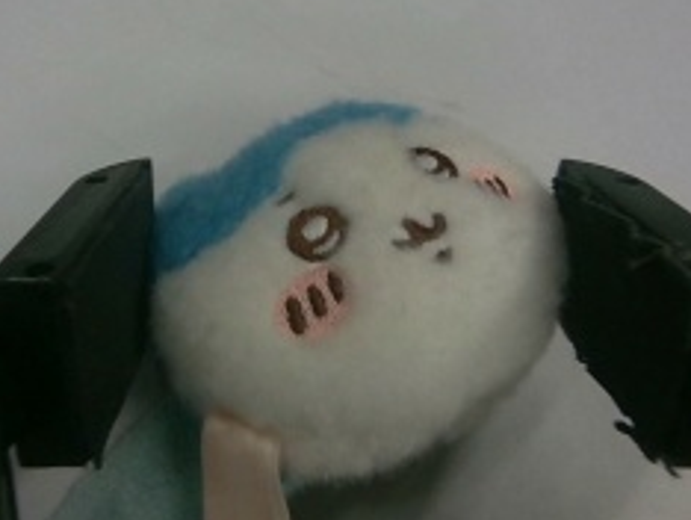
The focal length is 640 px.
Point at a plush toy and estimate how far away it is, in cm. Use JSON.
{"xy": [358, 288], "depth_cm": 7.1}
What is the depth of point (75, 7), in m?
0.144
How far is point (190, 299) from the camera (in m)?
0.075
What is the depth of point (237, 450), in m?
0.069
